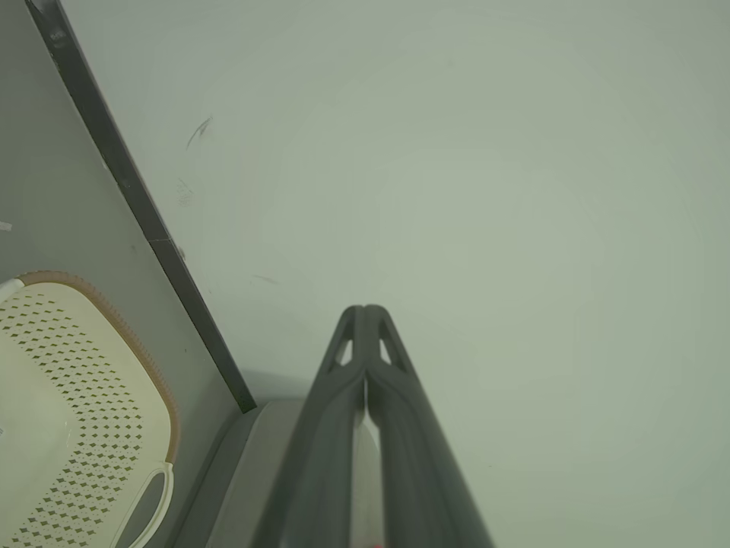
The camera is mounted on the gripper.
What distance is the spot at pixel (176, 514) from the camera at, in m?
0.66 metres
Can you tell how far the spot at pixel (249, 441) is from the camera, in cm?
70 centimetres
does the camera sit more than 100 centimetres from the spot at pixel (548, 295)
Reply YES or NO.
NO
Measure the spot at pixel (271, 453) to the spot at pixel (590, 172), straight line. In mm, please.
679 millimetres
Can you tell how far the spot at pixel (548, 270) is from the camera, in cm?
58 centimetres
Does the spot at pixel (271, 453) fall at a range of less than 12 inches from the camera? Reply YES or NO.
NO
